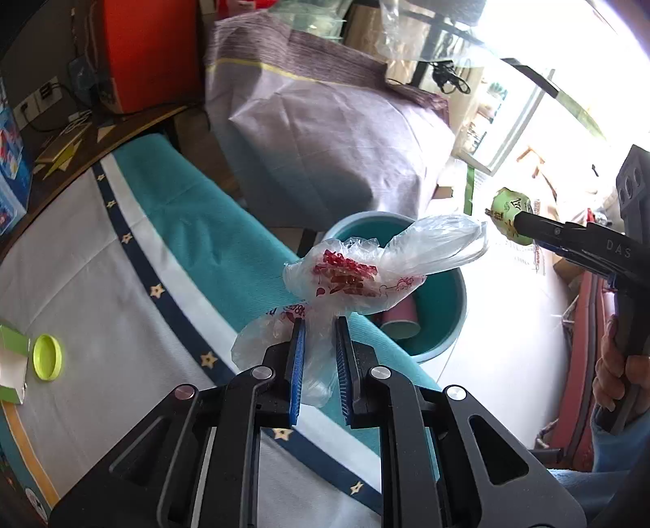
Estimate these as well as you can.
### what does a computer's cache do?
it keeps recently or often used data close by so the computer can get to it faster.

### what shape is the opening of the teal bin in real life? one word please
round

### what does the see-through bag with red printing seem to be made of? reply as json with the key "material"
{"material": "plastic"}

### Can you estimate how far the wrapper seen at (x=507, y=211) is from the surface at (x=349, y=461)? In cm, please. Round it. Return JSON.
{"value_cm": 24}

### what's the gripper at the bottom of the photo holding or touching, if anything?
a clear plastic bag with red printing

